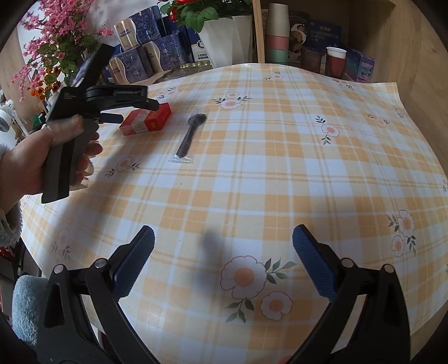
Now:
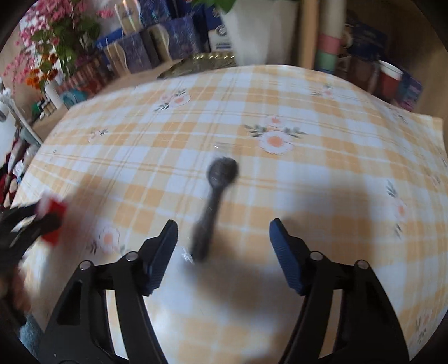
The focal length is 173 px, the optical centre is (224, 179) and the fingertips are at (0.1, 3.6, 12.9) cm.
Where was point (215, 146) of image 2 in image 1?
[193, 110]
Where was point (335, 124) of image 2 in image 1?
[277, 92]
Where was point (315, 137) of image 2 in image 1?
[258, 99]
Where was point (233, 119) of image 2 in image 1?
[206, 97]
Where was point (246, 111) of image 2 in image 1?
[214, 92]
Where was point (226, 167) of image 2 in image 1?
[199, 116]
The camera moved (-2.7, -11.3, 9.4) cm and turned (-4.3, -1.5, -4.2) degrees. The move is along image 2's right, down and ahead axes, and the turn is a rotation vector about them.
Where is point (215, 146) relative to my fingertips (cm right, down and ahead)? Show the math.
Same point in image 1: (193, 110)
Lens distortion: too large to triangulate
Estimated depth ≈ 18.9 cm
Right of the camera = (x - centre x) × depth / focal length = (215 - 224) × 18.9 / 173 = -1.0 cm
Down from the camera = (y - centre y) × depth / focal length = (146 - 179) × 18.9 / 173 = -3.6 cm
Offset = (right, down, depth) - fingertips = (-1.0, -3.6, 18.9) - (0.1, 3.6, 12.9) = (-1.1, -7.2, 6.0) cm
Between the fingers? no
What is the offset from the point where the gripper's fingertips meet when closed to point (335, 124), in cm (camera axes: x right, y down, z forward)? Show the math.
Same point in image 1: (277, 92)
Lens distortion: too large to triangulate
Estimated depth ≈ 19.4 cm
Right of the camera ≈ 15.5 cm
Down from the camera ≈ -7.7 cm
Offset = (right, down, depth) - fingertips = (15.5, -7.7, 19.4) - (0.1, 3.6, 12.9) = (15.4, -11.3, 6.5) cm
Between the fingers? no
